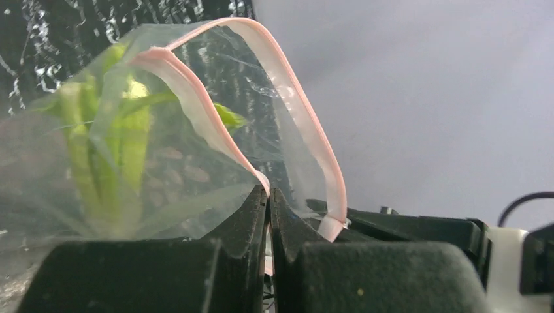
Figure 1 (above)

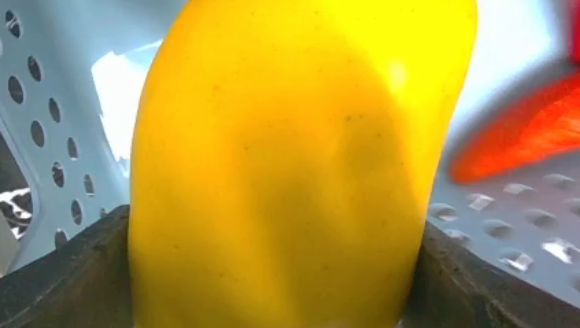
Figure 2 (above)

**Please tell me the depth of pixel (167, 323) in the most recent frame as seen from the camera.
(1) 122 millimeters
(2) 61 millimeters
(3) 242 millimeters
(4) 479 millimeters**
1

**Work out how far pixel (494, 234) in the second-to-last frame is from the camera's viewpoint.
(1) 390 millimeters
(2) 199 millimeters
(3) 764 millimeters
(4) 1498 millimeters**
2

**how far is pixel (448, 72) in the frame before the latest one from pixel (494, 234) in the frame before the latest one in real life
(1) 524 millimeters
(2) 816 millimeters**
1

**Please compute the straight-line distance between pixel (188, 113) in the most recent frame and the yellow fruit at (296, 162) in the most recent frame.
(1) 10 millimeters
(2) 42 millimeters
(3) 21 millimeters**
3

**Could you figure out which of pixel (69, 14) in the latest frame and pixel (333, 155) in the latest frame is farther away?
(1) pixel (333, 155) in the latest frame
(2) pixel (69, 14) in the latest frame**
2

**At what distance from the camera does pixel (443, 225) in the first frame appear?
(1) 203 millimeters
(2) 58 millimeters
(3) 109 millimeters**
1

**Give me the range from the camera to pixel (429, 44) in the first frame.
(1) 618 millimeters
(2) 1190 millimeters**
1

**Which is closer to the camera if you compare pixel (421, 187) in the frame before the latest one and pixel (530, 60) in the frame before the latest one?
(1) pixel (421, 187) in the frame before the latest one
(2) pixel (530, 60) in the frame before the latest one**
2

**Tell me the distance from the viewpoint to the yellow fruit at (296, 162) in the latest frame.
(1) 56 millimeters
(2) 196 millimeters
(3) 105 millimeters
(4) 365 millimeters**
3

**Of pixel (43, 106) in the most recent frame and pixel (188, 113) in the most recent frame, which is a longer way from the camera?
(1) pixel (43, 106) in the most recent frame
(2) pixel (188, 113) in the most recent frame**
1

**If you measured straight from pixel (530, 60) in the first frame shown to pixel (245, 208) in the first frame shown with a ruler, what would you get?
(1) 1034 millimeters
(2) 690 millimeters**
2

